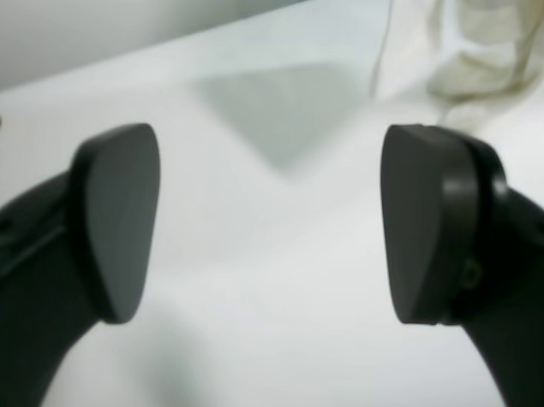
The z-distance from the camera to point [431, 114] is 36.9 centimeters.
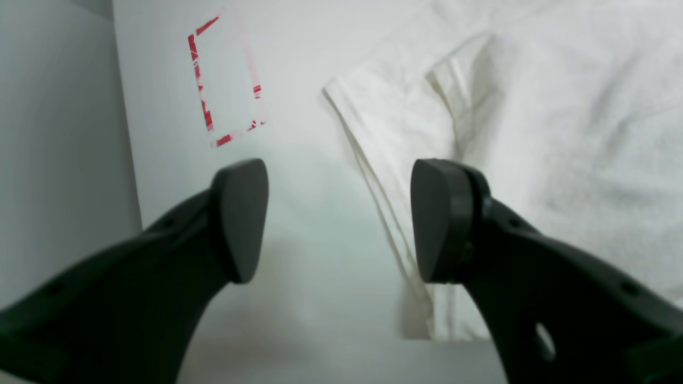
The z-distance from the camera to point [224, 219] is 8.4 centimeters.
